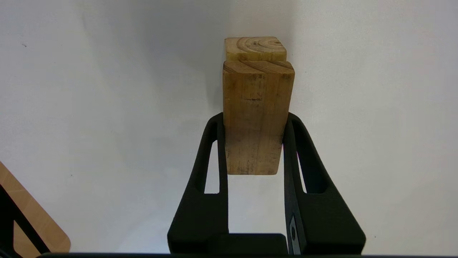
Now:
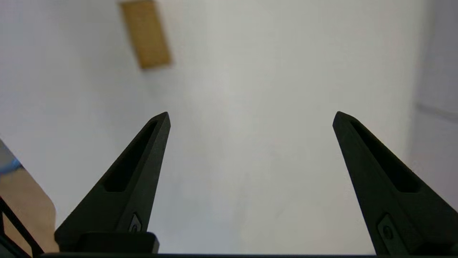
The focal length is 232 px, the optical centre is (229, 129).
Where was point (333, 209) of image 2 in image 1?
out of view
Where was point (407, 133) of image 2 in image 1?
out of view
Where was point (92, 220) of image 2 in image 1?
on the gripper
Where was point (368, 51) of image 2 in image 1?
out of view
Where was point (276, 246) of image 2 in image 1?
out of view
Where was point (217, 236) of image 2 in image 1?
out of view
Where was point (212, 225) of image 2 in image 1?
out of view
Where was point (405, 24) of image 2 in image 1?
out of view
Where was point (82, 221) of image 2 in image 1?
on the gripper
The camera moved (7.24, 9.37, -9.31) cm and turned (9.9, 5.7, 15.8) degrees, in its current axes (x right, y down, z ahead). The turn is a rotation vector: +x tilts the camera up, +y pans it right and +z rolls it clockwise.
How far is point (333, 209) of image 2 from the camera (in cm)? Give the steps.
In image 1: out of view, so can't triangulate
Depth by eye ≈ 49.7 cm
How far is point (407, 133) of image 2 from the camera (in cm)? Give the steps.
In image 1: out of view, so can't triangulate
Depth by eye ≈ 41.3 cm
